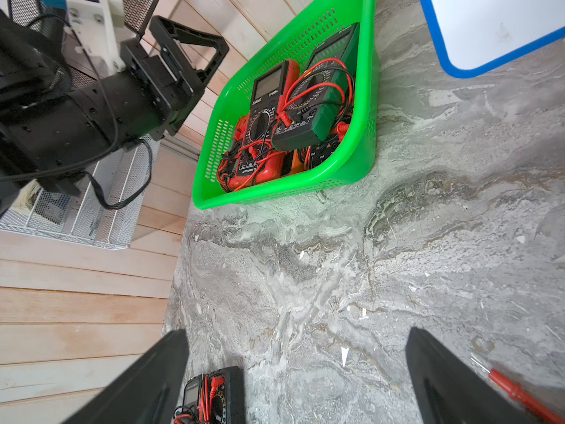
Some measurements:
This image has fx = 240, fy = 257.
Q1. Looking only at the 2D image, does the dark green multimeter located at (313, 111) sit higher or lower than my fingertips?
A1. In the 2D image, the dark green multimeter located at (313, 111) appears higher than the fingertips.

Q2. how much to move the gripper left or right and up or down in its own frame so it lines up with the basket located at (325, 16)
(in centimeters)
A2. The alignment correction needed for the basket located at (325, 16) in the gripper frame is 3.7 cm to the right and 17.0 cm up.

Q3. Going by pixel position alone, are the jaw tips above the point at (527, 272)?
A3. No.

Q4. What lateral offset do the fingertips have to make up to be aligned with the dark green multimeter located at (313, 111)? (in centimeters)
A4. Seen from the wrist camera, the dark green multimeter located at (313, 111) is offset from the fingertips by 1.4 cm to the right.

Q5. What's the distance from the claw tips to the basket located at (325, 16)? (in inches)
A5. The basket located at (325, 16) sits 16.3 in from the gripper's fingertips.

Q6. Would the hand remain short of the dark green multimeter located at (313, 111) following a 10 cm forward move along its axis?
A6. yes

